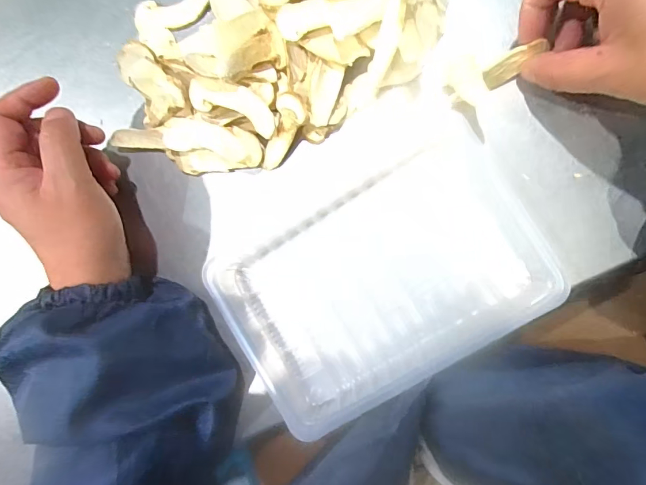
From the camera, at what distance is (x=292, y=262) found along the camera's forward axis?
30.8cm

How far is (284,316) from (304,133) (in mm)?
136

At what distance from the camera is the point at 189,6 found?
319mm

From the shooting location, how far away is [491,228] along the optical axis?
289 mm

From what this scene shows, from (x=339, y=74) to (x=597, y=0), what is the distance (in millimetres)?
150

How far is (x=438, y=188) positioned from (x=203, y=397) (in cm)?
21.8

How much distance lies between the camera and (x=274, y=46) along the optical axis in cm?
28.9

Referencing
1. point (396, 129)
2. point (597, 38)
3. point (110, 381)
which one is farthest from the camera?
point (396, 129)

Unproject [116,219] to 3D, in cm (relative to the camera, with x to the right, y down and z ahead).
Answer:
(-13.9, -1.5, 27.9)

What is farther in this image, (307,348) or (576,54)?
(307,348)

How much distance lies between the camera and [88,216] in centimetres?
26.1

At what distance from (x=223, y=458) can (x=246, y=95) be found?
0.866ft

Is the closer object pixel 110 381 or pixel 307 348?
pixel 110 381

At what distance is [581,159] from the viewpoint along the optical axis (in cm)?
27.8

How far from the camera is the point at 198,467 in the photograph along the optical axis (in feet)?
0.964

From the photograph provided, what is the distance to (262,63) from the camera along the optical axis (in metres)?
0.288

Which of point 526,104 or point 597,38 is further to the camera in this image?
point 526,104

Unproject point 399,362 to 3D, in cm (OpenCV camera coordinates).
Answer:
(5.4, 8.4, 29.1)

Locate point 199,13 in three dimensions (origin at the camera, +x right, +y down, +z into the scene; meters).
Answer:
(-0.095, -0.176, 0.319)

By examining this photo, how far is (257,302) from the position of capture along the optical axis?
31.2 centimetres

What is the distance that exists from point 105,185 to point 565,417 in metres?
0.313

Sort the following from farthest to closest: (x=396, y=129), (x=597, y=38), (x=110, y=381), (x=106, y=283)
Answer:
(x=396, y=129), (x=106, y=283), (x=110, y=381), (x=597, y=38)

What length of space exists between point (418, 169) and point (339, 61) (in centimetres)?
9.3
